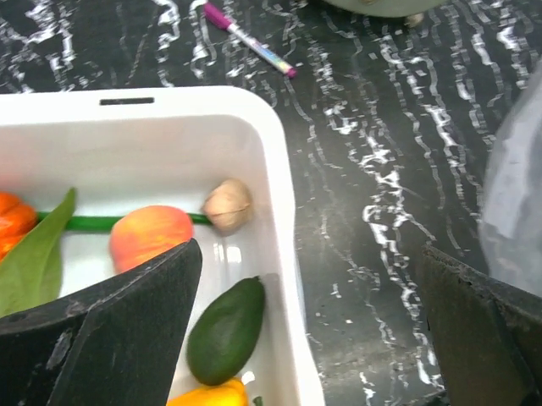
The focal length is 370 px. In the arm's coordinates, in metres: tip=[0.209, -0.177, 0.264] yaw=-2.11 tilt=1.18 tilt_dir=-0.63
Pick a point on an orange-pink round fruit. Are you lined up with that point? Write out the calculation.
Orange-pink round fruit: at (155, 227)
Where the gripper would land, going straight down: (274, 280)
Error right in the image ~ -0.096 m
Error up in the image ~ 0.047 m
Image right, in the arm's axes = (cos(yaw), sin(yaw)) = (cos(-2.11), sin(-2.11)) = (-0.513, -0.858)
Image up, in the arm's axes = (-sin(yaw), cos(yaw)) = (0.858, -0.513)
Move = error right * image right + error up * image up = -0.096 * (-0.513, -0.858) + 0.047 * (0.858, -0.513) = (0.090, 0.058) m
New position = tip + move = (0.209, -0.177) + (0.090, 0.058) = (0.299, -0.119) m
Length of the move = sqrt(0.090**2 + 0.058**2) = 0.107 m
Lined up (within 0.02 m)? 0.107 >= 0.02, so no
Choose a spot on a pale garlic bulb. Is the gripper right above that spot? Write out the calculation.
Pale garlic bulb: at (227, 205)
Where the gripper would land, going straight down: (274, 280)
Error right in the image ~ -0.038 m
Error up in the image ~ 0.080 m
Image right, in the arm's axes = (cos(yaw), sin(yaw)) = (cos(-2.11), sin(-2.11)) = (-0.513, -0.858)
Image up, in the arm's axes = (-sin(yaw), cos(yaw)) = (0.858, -0.513)
Move = error right * image right + error up * image up = -0.038 * (-0.513, -0.858) + 0.080 * (0.858, -0.513) = (0.088, -0.008) m
New position = tip + move = (0.209, -0.177) + (0.088, -0.008) = (0.297, -0.185) m
Length of the move = sqrt(0.088**2 + (-0.008)**2) = 0.088 m
Lined up (within 0.02 m)? 0.088 >= 0.02, so no
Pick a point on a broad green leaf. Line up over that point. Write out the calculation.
Broad green leaf: at (23, 287)
Where the gripper would land, going straight down: (274, 280)
Error right in the image ~ -0.202 m
Error up in the image ~ -0.001 m
Image right, in the arm's axes = (cos(yaw), sin(yaw)) = (cos(-2.11), sin(-2.11)) = (-0.513, -0.858)
Image up, in the arm's axes = (-sin(yaw), cos(yaw)) = (0.858, -0.513)
Move = error right * image right + error up * image up = -0.202 * (-0.513, -0.858) + (-0.001) * (0.858, -0.513) = (0.103, 0.174) m
New position = tip + move = (0.209, -0.177) + (0.103, 0.174) = (0.312, -0.003) m
Length of the move = sqrt(0.103**2 + 0.174**2) = 0.202 m
Lined up to begin with (within 0.02 m)? 0.202 >= 0.02, so no
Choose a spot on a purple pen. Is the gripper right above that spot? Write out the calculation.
Purple pen: at (247, 41)
Where the gripper would land, going straight down: (274, 280)
Error right in the image ~ -0.030 m
Error up in the image ~ 0.301 m
Image right, in the arm's axes = (cos(yaw), sin(yaw)) = (cos(-2.11), sin(-2.11)) = (-0.513, -0.858)
Image up, in the arm's axes = (-sin(yaw), cos(yaw)) = (0.858, -0.513)
Move = error right * image right + error up * image up = -0.030 * (-0.513, -0.858) + 0.301 * (0.858, -0.513) = (0.274, -0.129) m
New position = tip + move = (0.209, -0.177) + (0.274, -0.129) = (0.483, -0.306) m
Length of the move = sqrt(0.274**2 + (-0.129)**2) = 0.303 m
Lined up (within 0.02 m)? 0.303 >= 0.02, so no
